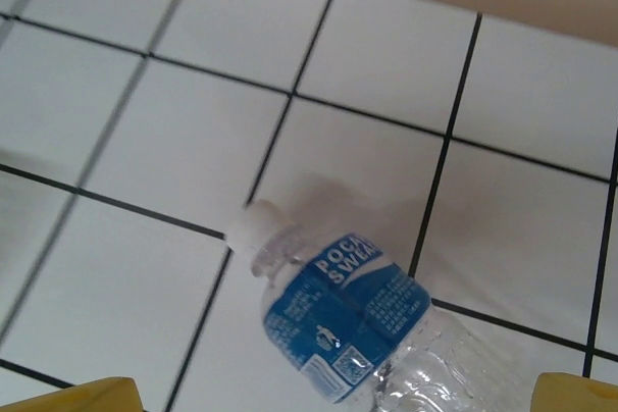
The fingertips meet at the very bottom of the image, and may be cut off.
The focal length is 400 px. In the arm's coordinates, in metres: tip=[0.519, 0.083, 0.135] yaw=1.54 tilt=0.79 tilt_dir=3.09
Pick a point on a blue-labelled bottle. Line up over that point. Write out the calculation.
Blue-labelled bottle: at (347, 326)
Spot straight below the gripper: (331, 393)
Offset right in the picture ≈ 0.006 m
Offset up in the picture ≈ 0.023 m
Picture right, in the arm's axes = (cos(yaw), sin(yaw)) = (cos(1.54), sin(1.54)) = (0.031, 1.000)
Picture up, in the arm's axes = (-sin(yaw), cos(yaw)) = (-1.000, 0.031)
Move = offset right × picture right + offset up × picture up = 0.006 × (0.031, 1.000) + 0.023 × (-1.000, 0.031) = (-0.023, 0.007) m
Target = tip + move = (0.519, 0.083) + (-0.023, 0.007) = (0.496, 0.090) m
Length of the move = √((-0.023)² + 0.007²) = 0.024 m
Already lined up (within 0.02 m)? 0.024 ≥ 0.02, so no
